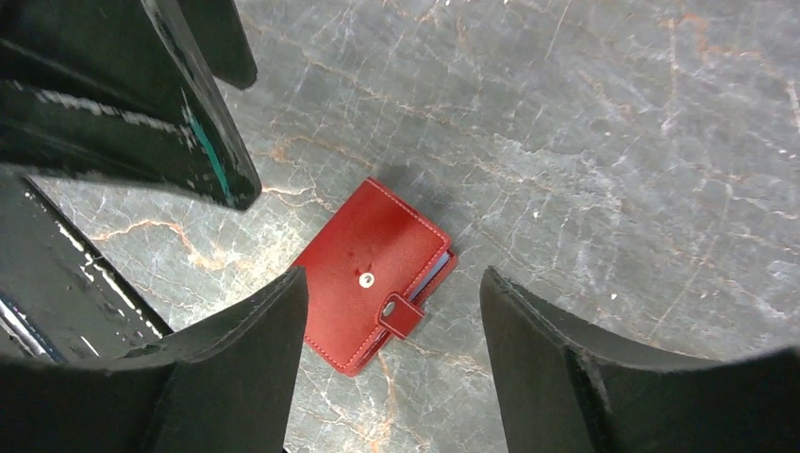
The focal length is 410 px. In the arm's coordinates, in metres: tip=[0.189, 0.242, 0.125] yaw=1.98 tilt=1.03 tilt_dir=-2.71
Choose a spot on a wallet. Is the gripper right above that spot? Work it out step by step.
Wallet: at (375, 260)
Going straight down, the gripper lands at: (401, 278)
Error right in the picture: about -0.016 m
Error up in the picture: about 0.011 m
Picture right, in the arm's axes = (cos(yaw), sin(yaw)) = (cos(1.98), sin(1.98)) = (-0.398, 0.917)
Picture up, in the arm's axes = (-sin(yaw), cos(yaw)) = (-0.917, -0.398)
Move = error right * picture right + error up * picture up = -0.016 * (-0.398, 0.917) + 0.011 * (-0.917, -0.398) = (-0.004, -0.019) m
Target = tip + move = (0.189, 0.242) + (-0.004, -0.019) = (0.185, 0.223) m
Length of the move = sqrt((-0.004)^2 + (-0.019)^2) = 0.019 m
Lined up (within 0.02 m)? 0.019 < 0.02, so yes
